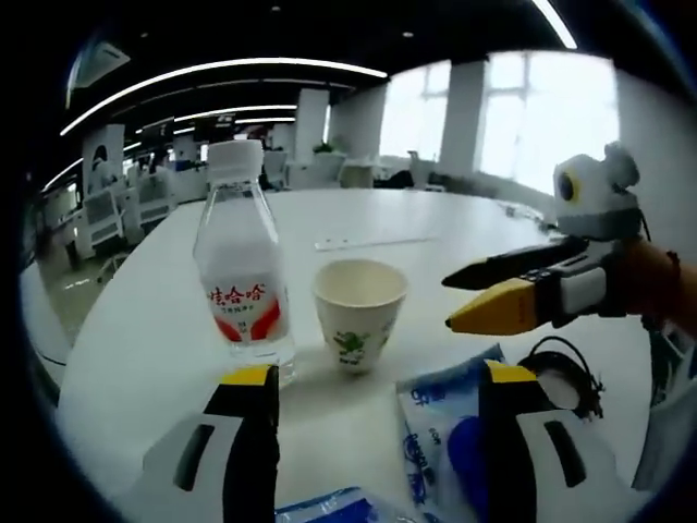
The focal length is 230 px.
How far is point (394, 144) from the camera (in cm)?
363.9
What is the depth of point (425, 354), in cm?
21.4
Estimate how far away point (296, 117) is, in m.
4.255
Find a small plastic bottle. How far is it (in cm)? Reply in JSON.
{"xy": [237, 247], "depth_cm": 10.2}
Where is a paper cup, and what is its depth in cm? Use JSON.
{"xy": [359, 293], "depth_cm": 19.4}
